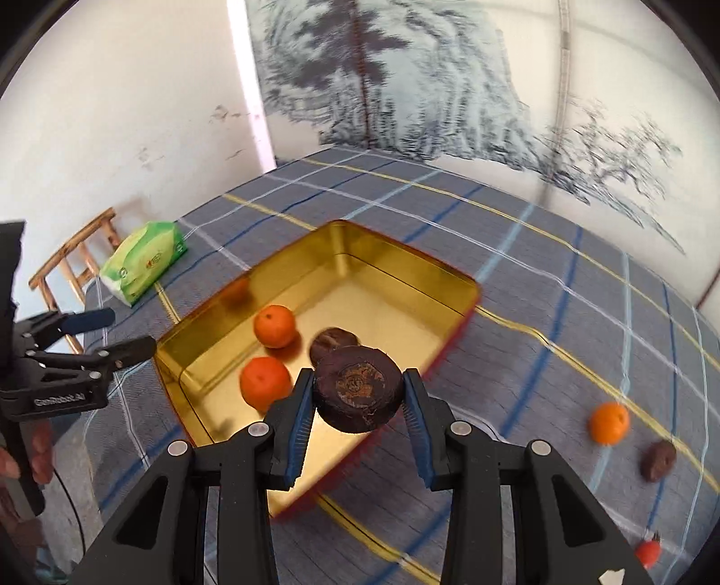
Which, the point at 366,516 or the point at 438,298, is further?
the point at 438,298

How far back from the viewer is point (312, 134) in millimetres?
787

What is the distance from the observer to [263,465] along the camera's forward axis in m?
0.065

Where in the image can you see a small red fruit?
(648, 552)

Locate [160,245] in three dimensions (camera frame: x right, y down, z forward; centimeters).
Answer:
(-28.7, -8.7, 32.1)

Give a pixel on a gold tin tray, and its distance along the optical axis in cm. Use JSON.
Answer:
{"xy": [396, 257], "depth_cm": 27.0}

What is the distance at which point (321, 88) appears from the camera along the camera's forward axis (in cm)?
63.7

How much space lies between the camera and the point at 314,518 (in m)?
0.143

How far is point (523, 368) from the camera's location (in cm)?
20.5

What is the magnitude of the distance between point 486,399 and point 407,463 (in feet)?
0.252

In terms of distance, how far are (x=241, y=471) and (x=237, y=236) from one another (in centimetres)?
39.2

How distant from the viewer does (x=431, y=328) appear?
24.6 cm

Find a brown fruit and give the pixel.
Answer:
[658, 459]

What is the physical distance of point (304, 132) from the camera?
2.633 ft

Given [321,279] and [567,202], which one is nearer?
[321,279]

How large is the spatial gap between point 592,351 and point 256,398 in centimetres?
31.6

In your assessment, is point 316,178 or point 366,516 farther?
point 316,178

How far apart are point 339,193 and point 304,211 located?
80 millimetres

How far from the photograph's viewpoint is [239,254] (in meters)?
0.350

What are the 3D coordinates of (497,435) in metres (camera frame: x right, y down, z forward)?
(0.104, 0.096, 0.171)
